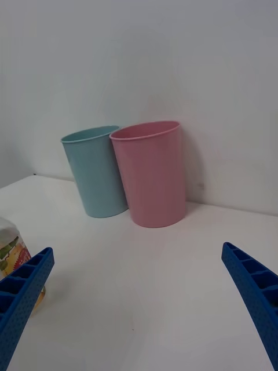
How long is the pink bin at (150, 174) in reality? I need it in cm. -> Roughly 27.1 centimeters at its longest.
Let me know the depth of the pink bin at (150, 174). I need it in cm. -> About 48.9 centimeters.
The pink bin at (150, 174): how wide? I need it in cm. -> My estimate is 14.9 centimeters.
Find the distance between the light blue bin at (96, 172) and the camera. I need it in cm. -> It's 57.9 centimeters away.
